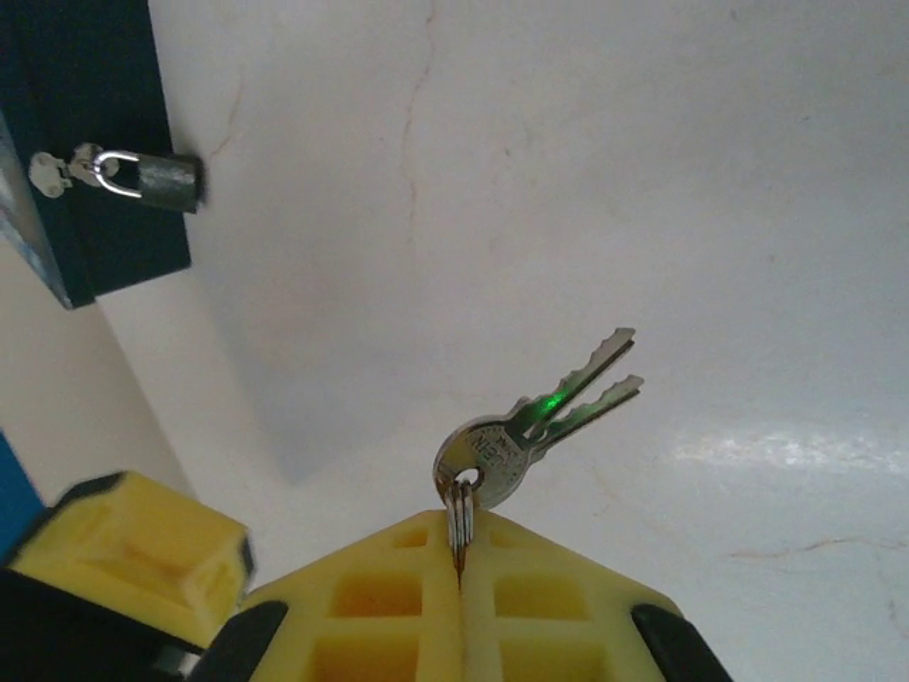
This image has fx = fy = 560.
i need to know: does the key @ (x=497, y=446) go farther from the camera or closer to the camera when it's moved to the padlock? farther
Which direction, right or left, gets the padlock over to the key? right
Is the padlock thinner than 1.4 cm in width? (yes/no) No
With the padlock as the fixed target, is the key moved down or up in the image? up
